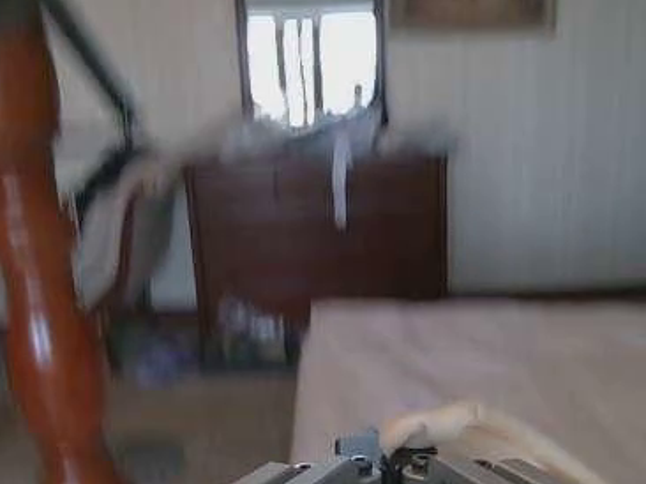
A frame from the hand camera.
<question>Point [175, 265] is how far from the camera?
A: 7.6 ft B: 11.8 ft C: 4.8 ft</question>
<answer>B</answer>
<question>Please report the distance between the lens and the reddish wooden stand @ [22, 262].
A: 3.3 ft B: 1.8 ft</question>
<answer>B</answer>
<question>What's the camera's distance to point [198, 170]?
A: 10.0 ft B: 15.6 ft</question>
<answer>A</answer>
<question>Estimate depth: point [159, 255].
A: 2.5 ft B: 11.1 ft C: 1.2 ft D: 5.3 ft</question>
<answer>B</answer>
<question>How far off is point [620, 249] from whoever took this picture?
A: 39.2 ft B: 21.5 ft C: 11.8 ft</question>
<answer>C</answer>
<question>Checking: how far is point [431, 140] from my camera right now?
A: 17.8 ft B: 10.0 ft</question>
<answer>B</answer>
